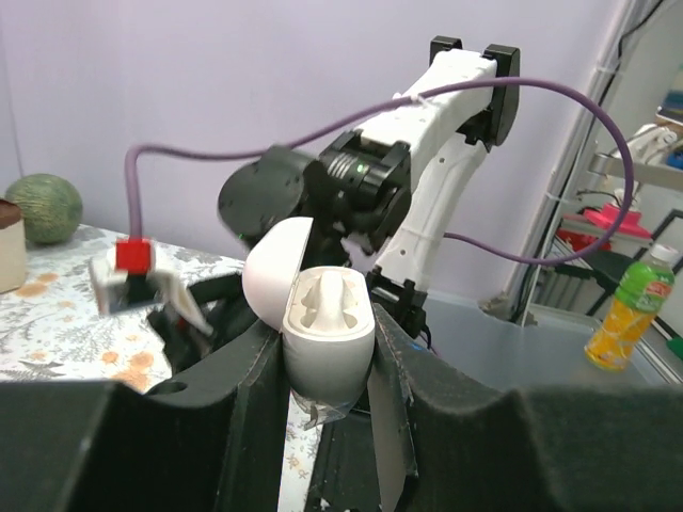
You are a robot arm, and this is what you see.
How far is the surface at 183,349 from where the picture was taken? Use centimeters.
about 26.7 cm
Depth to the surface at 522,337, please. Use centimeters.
about 74.9 cm
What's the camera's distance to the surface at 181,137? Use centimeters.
about 79.1 cm
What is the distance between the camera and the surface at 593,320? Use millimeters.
about 852 mm
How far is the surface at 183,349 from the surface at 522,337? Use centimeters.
about 65.6 cm
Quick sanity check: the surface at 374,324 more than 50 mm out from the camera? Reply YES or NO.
YES
